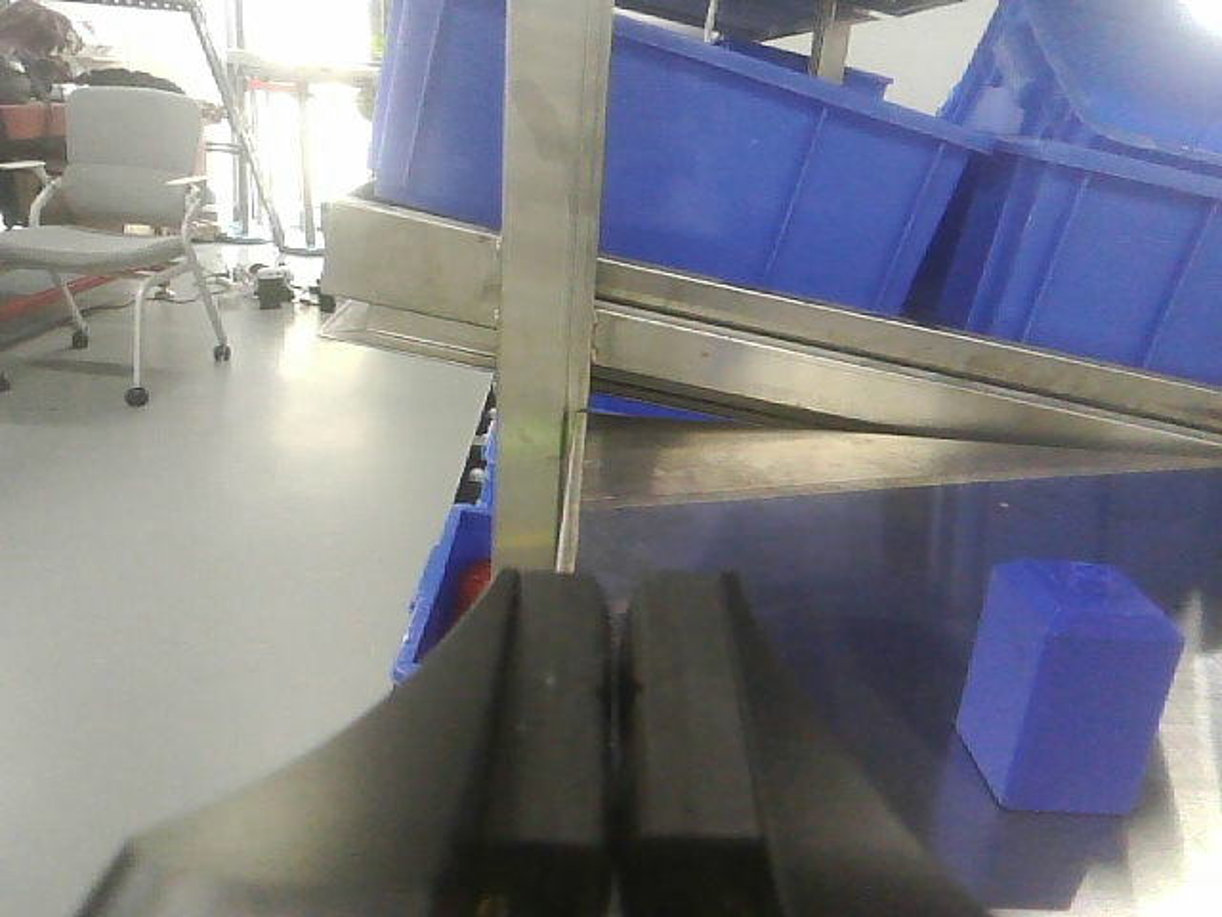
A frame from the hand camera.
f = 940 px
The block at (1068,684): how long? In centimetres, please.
8.3 centimetres
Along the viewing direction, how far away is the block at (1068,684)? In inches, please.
12.0 inches
